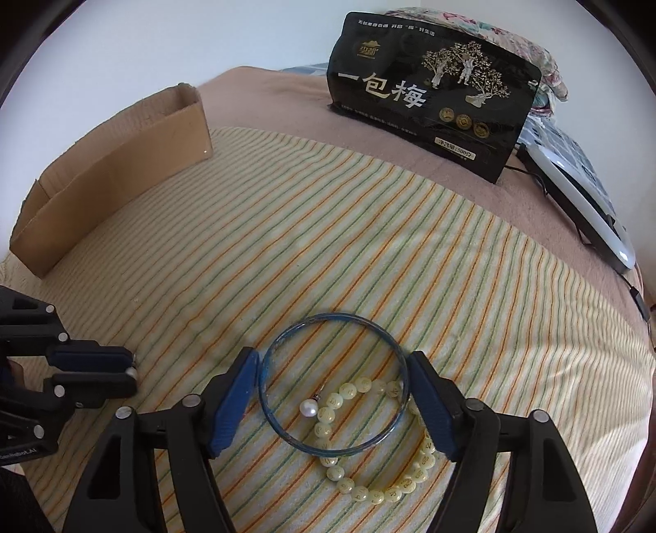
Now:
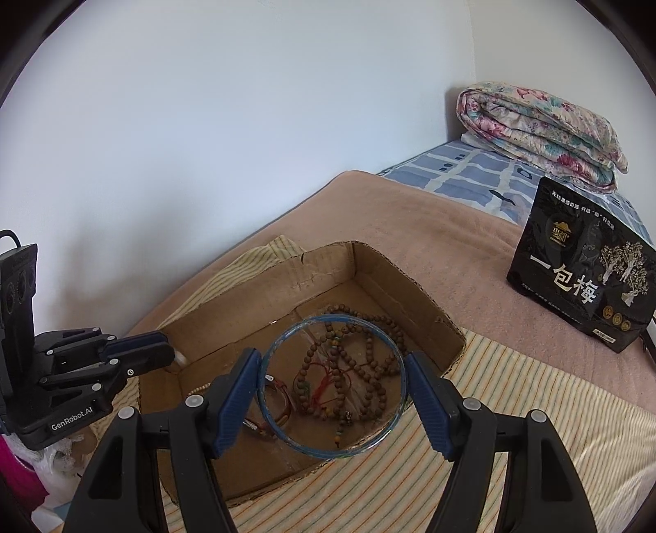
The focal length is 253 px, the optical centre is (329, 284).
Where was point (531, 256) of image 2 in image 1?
[339, 74]
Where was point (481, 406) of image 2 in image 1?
on the gripper
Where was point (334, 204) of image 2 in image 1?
[209, 88]
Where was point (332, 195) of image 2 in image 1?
[211, 83]
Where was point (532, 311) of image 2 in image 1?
[345, 123]
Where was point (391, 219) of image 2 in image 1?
[247, 88]
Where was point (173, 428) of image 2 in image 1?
on the gripper
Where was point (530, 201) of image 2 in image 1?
hidden
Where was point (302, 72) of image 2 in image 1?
out of view
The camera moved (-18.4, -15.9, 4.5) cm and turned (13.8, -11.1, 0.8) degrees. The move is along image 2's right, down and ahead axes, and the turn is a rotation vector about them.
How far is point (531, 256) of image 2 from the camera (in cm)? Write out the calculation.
Same point in image 1: (339, 74)
Lens distortion: too large to triangulate
Depth ≈ 23.1 cm
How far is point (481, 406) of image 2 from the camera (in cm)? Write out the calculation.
Same point in image 1: it moves with the camera, so can't triangulate
Depth ≈ 6.7 cm
